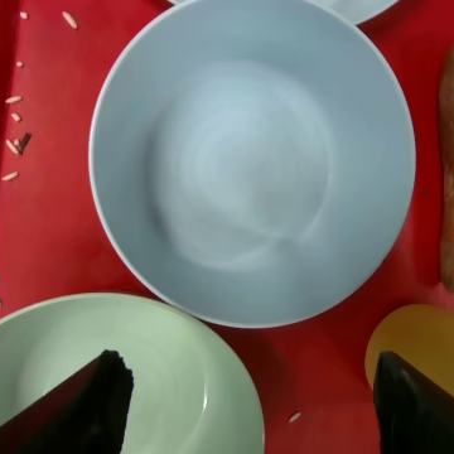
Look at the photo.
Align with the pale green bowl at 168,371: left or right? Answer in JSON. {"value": "left"}
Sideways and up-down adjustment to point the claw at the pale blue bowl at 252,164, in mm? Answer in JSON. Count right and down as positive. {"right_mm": 1, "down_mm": -15}
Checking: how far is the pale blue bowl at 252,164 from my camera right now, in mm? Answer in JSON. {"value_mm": 192}
